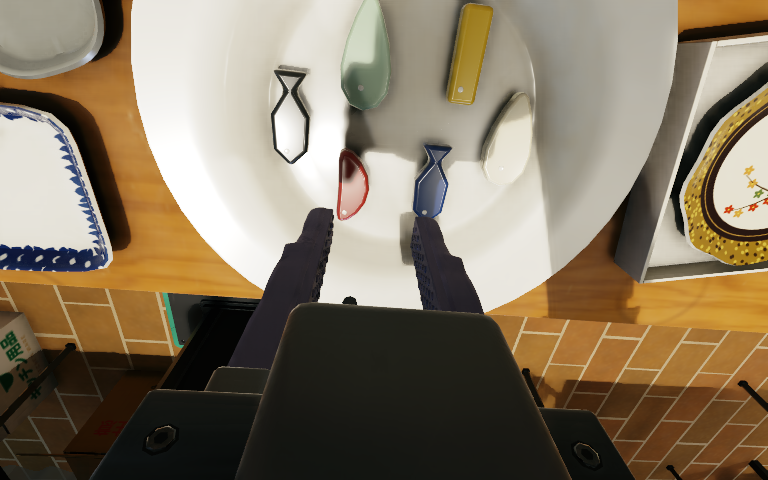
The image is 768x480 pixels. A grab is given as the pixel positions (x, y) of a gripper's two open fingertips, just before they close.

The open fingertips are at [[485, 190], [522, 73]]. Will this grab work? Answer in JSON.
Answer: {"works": true}

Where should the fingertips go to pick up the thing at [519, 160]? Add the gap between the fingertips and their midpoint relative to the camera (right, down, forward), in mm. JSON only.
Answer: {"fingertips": [[485, 194], [526, 68]], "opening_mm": 77, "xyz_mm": [74, -63, 212]}

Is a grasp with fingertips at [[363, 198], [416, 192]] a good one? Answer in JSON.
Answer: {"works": false, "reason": "finger_hits_object"}

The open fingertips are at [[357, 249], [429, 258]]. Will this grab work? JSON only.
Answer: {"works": false, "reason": "misses"}

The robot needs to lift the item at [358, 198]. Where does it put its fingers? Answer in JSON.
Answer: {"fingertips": [[321, 180], [386, 186]]}

